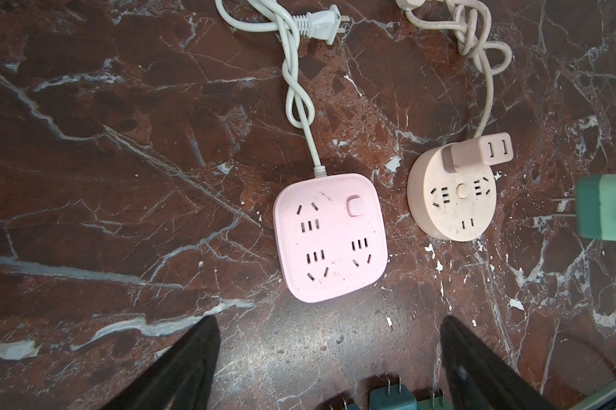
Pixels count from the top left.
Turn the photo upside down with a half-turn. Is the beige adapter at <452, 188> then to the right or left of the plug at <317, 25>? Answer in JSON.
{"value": "left"}
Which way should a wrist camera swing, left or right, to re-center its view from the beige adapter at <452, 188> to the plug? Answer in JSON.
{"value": "left"}
